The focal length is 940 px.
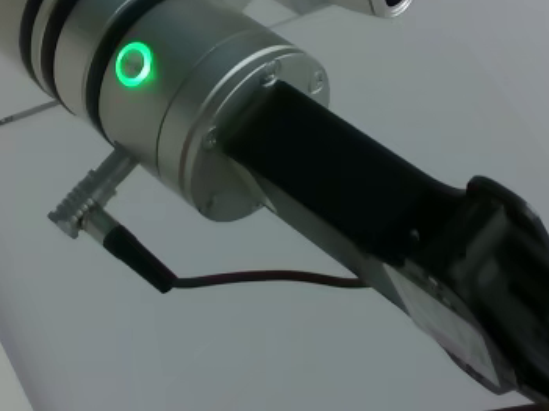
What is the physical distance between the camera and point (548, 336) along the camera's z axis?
19.4cm

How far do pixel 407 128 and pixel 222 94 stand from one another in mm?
497

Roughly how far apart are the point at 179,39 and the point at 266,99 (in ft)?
0.09

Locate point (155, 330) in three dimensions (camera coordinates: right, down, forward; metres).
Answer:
(-0.093, 0.098, 0.744)

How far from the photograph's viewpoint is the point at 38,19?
271 millimetres

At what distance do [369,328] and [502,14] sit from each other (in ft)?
0.86

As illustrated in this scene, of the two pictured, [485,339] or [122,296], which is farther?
[122,296]

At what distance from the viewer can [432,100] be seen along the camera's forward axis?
2.326ft

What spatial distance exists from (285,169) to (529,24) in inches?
20.60

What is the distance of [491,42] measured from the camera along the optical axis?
27.59 inches

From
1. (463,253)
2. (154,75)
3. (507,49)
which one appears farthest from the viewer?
(507,49)

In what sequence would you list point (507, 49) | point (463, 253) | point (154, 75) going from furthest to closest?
point (507, 49), point (154, 75), point (463, 253)

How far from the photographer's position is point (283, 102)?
0.765ft

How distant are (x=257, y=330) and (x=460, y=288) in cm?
56.2

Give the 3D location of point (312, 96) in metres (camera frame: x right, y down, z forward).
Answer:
(0.010, -0.029, 0.249)

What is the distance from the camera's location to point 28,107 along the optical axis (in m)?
0.69

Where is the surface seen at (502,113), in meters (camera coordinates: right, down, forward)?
(0.172, -0.070, 0.715)

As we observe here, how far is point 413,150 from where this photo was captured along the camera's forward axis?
2.356 ft

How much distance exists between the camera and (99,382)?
752mm

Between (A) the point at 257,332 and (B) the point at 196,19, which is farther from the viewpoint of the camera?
(A) the point at 257,332

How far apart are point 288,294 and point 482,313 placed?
550 millimetres

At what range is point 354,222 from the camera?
215 mm

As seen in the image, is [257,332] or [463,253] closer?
[463,253]
